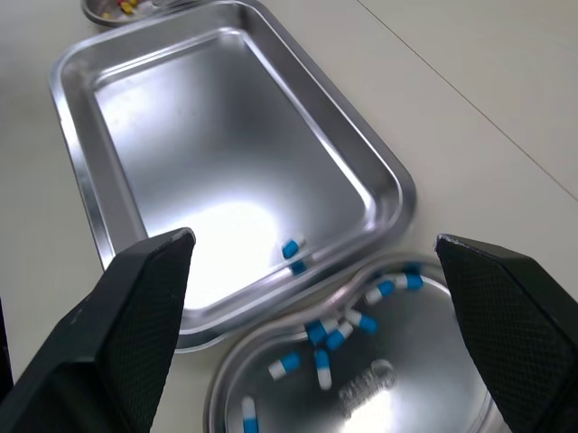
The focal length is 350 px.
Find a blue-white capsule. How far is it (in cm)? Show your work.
Pixel: (290, 363)
Edge pixels: (270, 374), (299, 357)
Span in pixels = √((299 - 270)² + (374 - 357)²) = 34 px
Physical span ≈ 2.0 cm
Depth = focal length × physical span / span in pixels = 350 × 2.0 / 34 = 20.6 cm
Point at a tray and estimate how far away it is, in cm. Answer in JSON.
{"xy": [203, 125], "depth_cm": 30.9}
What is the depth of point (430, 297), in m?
0.230
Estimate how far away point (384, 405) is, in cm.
20.4
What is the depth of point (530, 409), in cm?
6.5
